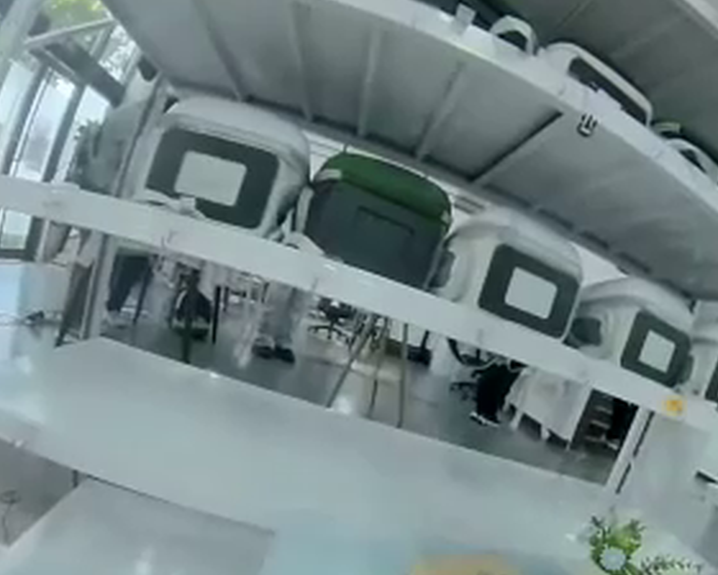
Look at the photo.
### What distance is the point at (373,83) from the camera at?
Around 849 millimeters.

### Give the depth of the point at (509,304) relative to the camera.
Around 767 millimeters.

### Identify whichever of the point at (162,80) and the point at (262,214) lies farther from the camera.
The point at (162,80).

### What depth would a depth sensor at the camera report for the point at (344,242)?
Around 760 millimeters.

